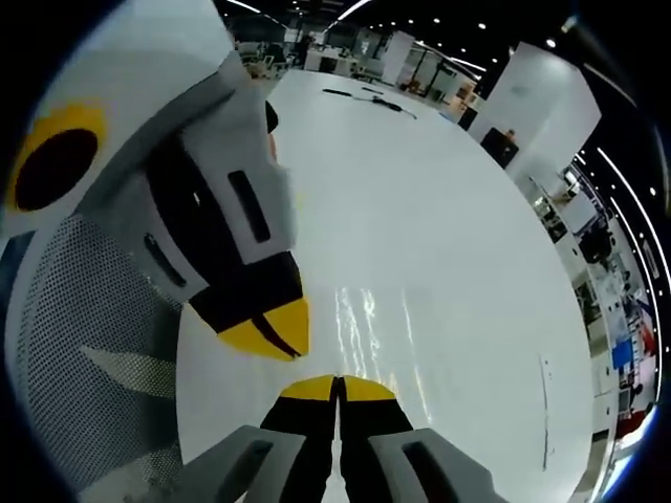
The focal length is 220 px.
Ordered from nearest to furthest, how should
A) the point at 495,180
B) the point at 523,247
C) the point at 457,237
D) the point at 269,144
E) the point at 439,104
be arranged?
1. the point at 269,144
2. the point at 457,237
3. the point at 523,247
4. the point at 495,180
5. the point at 439,104

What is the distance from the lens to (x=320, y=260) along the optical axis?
0.25 metres

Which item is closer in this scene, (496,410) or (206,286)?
(206,286)

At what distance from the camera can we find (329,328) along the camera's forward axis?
0.21 metres

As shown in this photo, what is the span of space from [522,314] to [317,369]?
397 mm

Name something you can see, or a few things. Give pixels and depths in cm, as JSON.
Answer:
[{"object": "table", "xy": [451, 231], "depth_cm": 36.1}]

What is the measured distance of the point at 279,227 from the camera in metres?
0.08

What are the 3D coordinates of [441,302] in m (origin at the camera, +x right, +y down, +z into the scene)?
(0.139, 0.050, 0.269)

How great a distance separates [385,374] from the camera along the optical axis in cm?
20.2

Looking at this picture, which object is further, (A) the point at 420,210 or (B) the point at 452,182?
(B) the point at 452,182

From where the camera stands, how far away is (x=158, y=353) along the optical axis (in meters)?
0.15

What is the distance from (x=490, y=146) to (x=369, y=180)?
7.340 feet

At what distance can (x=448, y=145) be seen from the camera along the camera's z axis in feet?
2.25

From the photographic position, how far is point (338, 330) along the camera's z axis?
0.705 ft

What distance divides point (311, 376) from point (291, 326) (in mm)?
110

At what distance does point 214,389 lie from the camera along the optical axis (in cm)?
15.2

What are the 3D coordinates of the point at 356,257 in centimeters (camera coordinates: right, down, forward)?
(2.4, -1.0, 27.0)

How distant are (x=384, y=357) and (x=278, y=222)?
0.19 m
